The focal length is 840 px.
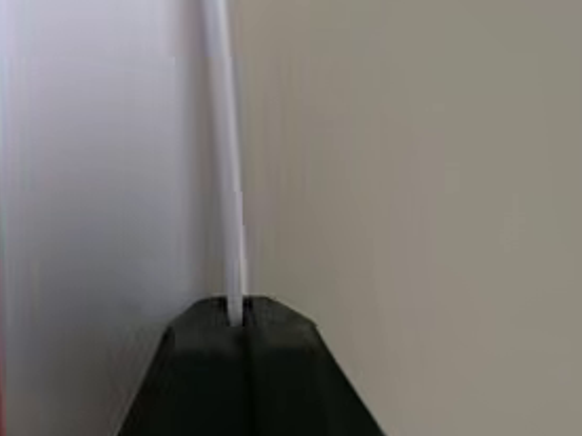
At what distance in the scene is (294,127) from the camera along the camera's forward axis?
0.415 ft

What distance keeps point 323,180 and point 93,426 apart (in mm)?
49

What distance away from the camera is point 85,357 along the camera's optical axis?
0.359 feet

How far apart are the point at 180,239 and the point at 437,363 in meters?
0.040

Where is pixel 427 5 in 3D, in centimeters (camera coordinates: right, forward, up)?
(2.0, 13.6, 3.2)

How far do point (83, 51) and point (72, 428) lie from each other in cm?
5.4

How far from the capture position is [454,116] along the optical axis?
0.130m

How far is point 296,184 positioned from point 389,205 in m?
0.014

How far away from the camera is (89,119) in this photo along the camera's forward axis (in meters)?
0.118

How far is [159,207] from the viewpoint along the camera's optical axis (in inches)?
4.58

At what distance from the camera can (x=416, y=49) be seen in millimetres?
133

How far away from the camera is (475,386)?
4.66 inches

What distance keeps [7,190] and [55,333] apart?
0.022 metres

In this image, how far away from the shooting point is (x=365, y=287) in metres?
0.122

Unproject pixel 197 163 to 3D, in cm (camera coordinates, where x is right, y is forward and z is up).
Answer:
(-1.3, 11.9, 0.8)

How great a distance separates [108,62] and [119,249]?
0.028m

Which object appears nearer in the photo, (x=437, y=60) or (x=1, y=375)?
(x=1, y=375)

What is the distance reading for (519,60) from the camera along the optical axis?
0.438ft

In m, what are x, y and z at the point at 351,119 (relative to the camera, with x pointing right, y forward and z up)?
(0.009, 0.129, 0.015)
